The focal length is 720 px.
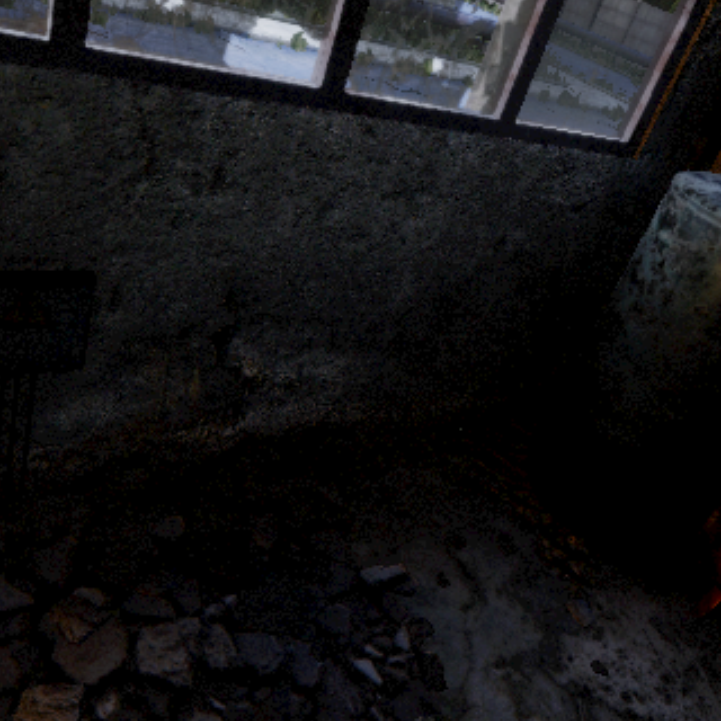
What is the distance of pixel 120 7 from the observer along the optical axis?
50.8 ft

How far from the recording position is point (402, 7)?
24321 millimetres

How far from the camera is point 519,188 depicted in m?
4.84

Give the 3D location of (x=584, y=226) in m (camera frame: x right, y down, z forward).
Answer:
(1.75, -1.07, 5.45)

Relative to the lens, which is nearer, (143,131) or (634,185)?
(143,131)

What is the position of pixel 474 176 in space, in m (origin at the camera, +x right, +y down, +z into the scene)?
(0.75, -1.22, 4.57)

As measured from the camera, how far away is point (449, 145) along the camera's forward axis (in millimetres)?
4310

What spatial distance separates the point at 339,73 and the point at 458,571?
3.31 metres

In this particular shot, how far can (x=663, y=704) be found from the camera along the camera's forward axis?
4612 mm

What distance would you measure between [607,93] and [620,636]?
29223mm

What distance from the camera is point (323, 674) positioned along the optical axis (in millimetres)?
4103

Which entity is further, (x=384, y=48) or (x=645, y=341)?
(x=384, y=48)

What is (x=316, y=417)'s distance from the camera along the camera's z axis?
5.30 m

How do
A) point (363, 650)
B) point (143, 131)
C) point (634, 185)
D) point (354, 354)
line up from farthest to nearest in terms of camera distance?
point (634, 185)
point (354, 354)
point (363, 650)
point (143, 131)

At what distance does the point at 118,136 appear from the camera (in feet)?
11.0

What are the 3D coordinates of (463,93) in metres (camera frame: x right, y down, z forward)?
(2.94, -7.68, 19.78)

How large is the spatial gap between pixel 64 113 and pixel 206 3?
1857cm

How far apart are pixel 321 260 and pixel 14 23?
11406 mm

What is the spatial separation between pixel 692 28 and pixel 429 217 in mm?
2328

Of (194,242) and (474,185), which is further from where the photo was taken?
(474,185)

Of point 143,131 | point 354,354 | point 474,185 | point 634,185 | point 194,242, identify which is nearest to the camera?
point 143,131

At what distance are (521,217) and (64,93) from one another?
3.12 m

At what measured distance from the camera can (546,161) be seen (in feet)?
15.8
